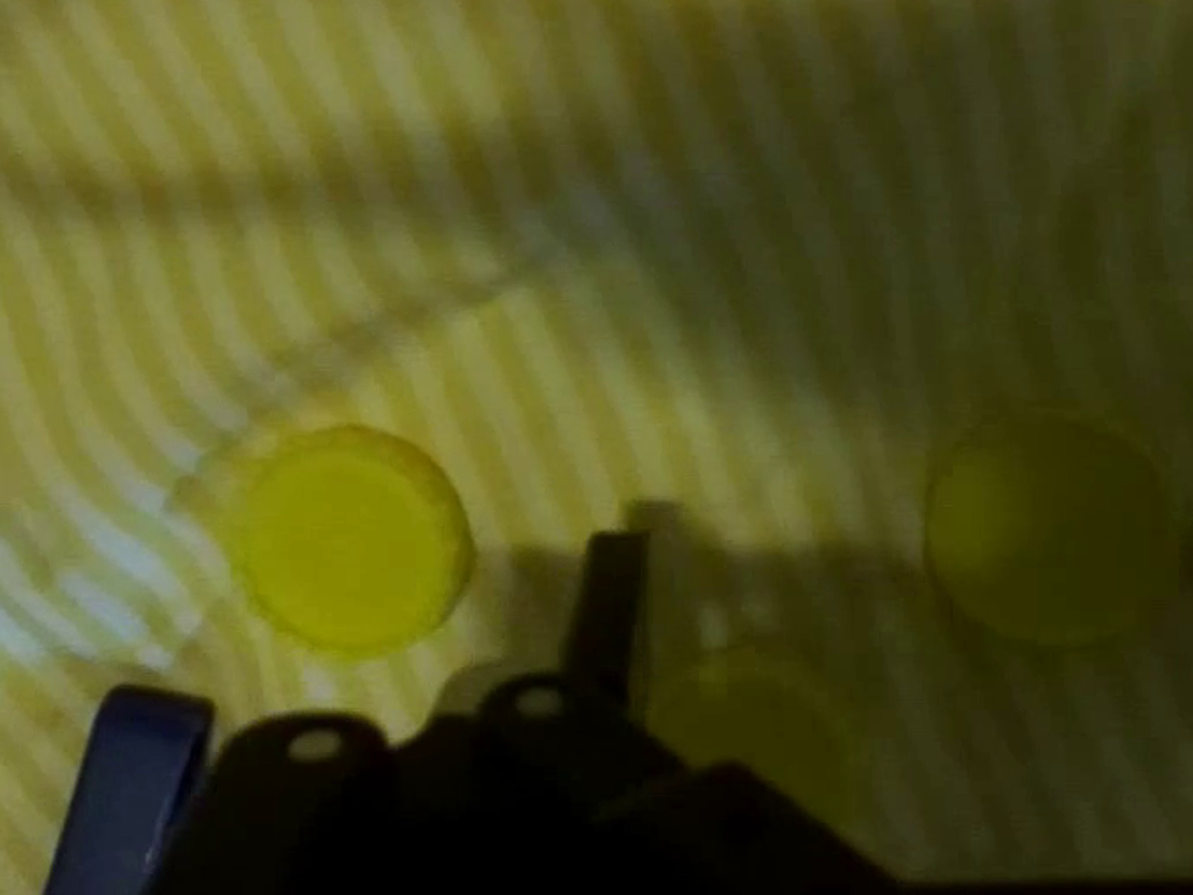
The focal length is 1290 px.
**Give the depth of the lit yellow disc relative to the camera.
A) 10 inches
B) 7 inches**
B

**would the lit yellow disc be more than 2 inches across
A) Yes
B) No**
B

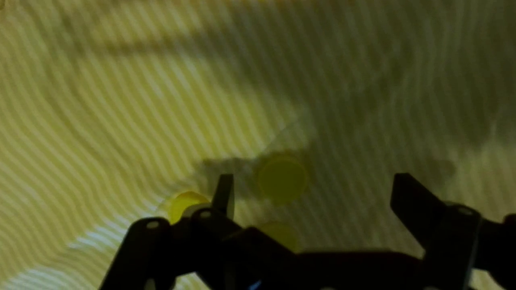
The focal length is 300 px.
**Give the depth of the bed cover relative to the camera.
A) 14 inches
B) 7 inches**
B

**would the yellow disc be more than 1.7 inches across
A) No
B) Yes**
A

